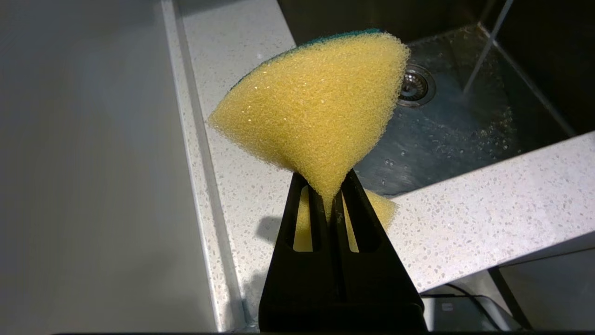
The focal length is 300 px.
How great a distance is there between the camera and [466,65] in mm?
625

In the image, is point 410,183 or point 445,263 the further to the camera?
point 410,183

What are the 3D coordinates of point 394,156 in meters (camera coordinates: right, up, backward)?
(0.176, 0.030, -0.556)

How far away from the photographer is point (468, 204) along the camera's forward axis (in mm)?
325

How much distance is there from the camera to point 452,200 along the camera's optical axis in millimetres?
327

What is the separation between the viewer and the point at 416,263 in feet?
0.991

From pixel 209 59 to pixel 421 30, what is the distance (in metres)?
0.457

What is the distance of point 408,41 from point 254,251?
1.885 ft

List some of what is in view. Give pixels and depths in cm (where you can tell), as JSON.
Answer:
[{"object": "yellow sponge", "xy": [316, 111]}, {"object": "sink", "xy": [465, 135], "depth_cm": 56.8}]

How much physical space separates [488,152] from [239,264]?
0.495 meters

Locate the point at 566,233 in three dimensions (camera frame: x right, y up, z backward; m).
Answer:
(0.274, -0.063, -0.306)

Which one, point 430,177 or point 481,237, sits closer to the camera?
point 481,237

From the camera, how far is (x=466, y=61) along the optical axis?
2.063 feet

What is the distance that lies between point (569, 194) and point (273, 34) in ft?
1.394

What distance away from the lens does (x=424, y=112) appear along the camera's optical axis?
58.9cm

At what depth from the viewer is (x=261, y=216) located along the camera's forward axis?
0.335m

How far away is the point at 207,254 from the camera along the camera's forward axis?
282 millimetres
